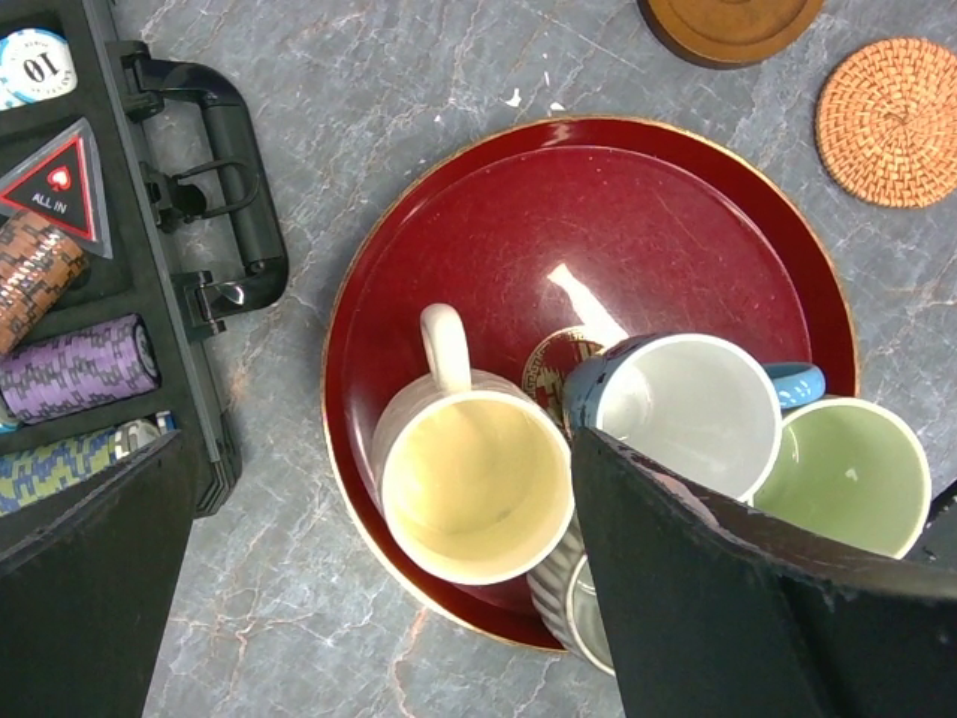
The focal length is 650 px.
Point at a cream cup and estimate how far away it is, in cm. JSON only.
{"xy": [476, 482], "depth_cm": 38.1}
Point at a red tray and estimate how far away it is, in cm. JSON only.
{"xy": [642, 210], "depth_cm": 37.7}
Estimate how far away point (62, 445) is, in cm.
32.4
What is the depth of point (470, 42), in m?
0.375
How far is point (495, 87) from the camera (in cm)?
37.7
